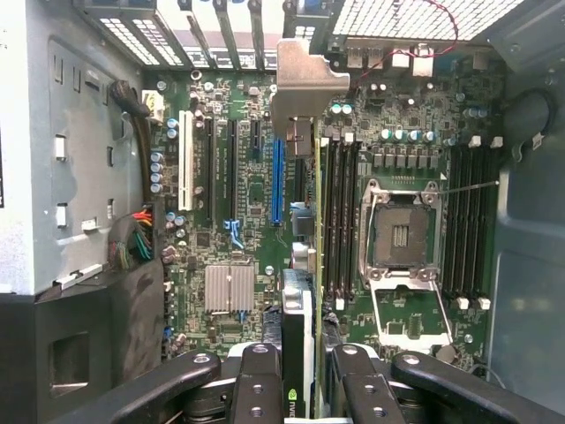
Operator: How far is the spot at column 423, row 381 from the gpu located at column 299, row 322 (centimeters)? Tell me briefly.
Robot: Around 4.5 centimetres, point to point.
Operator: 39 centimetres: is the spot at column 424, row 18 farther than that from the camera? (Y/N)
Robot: N
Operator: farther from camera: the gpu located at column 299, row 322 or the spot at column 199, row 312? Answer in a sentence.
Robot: I'd go with the spot at column 199, row 312.
